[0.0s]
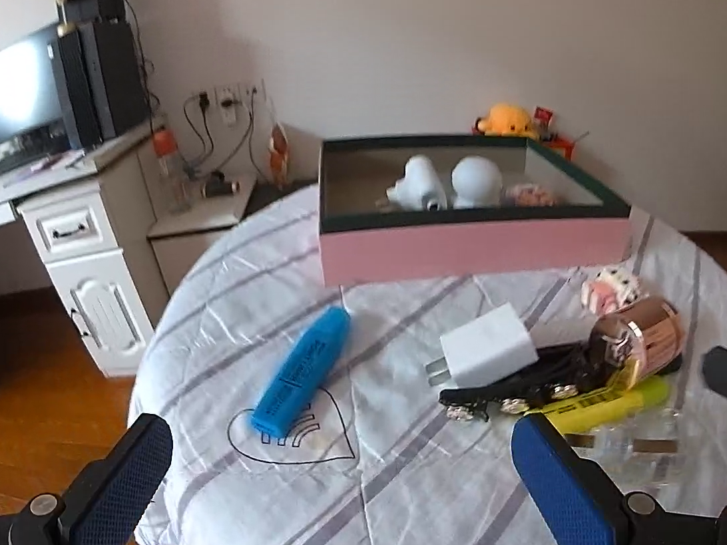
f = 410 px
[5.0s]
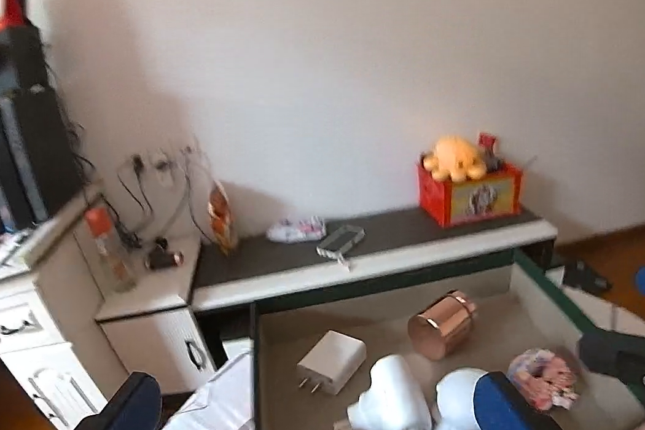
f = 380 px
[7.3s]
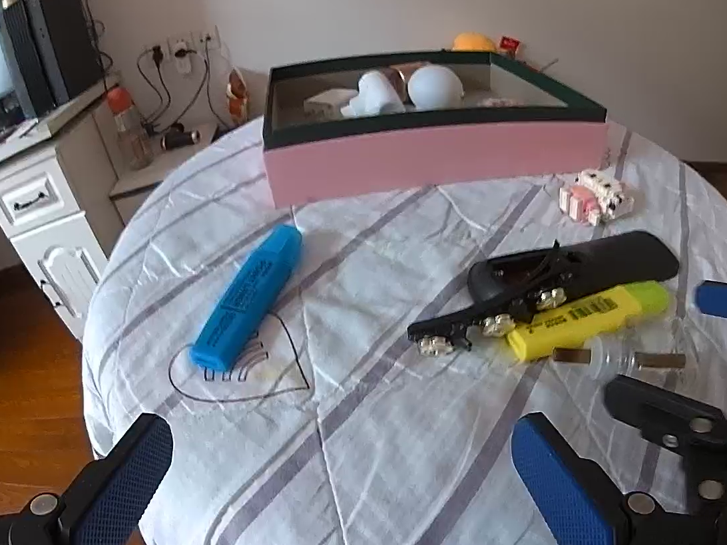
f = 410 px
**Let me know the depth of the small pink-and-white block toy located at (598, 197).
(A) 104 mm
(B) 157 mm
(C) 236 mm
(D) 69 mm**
C

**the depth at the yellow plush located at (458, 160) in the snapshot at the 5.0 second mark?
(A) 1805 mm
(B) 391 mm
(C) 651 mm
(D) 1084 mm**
D

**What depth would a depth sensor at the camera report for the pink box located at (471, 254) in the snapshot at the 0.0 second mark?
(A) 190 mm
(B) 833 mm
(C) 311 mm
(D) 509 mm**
C

